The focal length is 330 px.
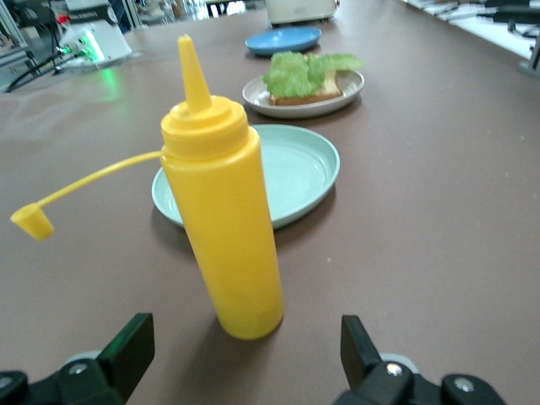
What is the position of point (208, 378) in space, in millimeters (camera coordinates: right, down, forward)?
(-39, 107, 199)

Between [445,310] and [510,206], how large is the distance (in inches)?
5.36

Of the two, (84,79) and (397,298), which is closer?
(397,298)

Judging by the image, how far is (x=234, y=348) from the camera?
213 millimetres

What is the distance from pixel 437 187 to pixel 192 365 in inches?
10.53

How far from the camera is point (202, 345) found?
217 mm

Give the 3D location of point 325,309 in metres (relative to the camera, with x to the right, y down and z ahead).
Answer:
(0.037, 0.073, 0.227)

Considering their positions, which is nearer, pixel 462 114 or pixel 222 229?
pixel 222 229

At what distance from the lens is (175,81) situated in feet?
2.407

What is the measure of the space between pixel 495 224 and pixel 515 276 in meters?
0.056

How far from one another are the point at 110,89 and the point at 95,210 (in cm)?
51.5

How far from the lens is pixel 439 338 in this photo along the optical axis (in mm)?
200

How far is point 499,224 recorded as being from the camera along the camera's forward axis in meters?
0.270

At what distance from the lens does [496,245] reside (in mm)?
252

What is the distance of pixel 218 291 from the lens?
0.186 meters

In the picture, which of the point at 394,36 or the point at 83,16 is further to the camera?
the point at 83,16

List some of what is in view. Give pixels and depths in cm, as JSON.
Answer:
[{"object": "upright yellow squeeze bottle", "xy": [224, 220], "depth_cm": 14.9}, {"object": "blue plate", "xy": [283, 40], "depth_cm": 85.8}, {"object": "beige plate", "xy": [354, 86], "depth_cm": 52.9}, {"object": "mint green plate", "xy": [299, 169], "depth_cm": 36.3}, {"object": "green lettuce leaf", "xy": [301, 72], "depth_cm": 53.3}]

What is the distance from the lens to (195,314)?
23.8 cm
